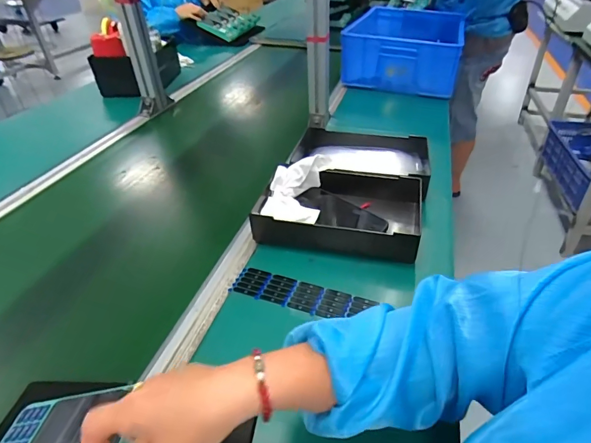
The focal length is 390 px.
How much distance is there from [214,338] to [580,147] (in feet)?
7.18

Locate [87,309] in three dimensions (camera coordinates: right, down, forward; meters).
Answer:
(-0.396, 0.170, 0.811)

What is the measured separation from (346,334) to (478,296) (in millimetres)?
110

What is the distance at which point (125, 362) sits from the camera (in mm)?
838

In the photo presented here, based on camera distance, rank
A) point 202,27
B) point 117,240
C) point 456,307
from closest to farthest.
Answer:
point 456,307 < point 117,240 < point 202,27

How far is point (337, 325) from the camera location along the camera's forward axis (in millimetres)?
333

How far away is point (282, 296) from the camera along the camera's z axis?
0.53 m

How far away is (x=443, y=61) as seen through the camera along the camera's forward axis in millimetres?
1037

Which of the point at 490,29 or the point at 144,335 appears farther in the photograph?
the point at 490,29

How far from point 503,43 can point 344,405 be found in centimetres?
162.4

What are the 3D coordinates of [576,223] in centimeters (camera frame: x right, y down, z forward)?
(116.3, 0.9, 147.6)

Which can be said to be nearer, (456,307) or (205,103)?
(456,307)

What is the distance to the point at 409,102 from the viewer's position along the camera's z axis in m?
1.11

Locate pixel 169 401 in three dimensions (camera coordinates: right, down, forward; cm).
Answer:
(-8.9, 13.1, 29.7)

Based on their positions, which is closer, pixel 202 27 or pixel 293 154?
pixel 293 154

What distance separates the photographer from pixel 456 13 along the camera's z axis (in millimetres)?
1399

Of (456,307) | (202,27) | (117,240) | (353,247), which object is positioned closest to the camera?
(456,307)

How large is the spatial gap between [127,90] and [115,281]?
2.114 feet

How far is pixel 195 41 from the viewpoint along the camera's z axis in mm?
1797

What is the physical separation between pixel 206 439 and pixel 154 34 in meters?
1.34

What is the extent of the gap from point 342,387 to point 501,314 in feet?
0.42

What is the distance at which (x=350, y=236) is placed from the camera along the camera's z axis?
0.56 meters

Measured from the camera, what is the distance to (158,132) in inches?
45.51
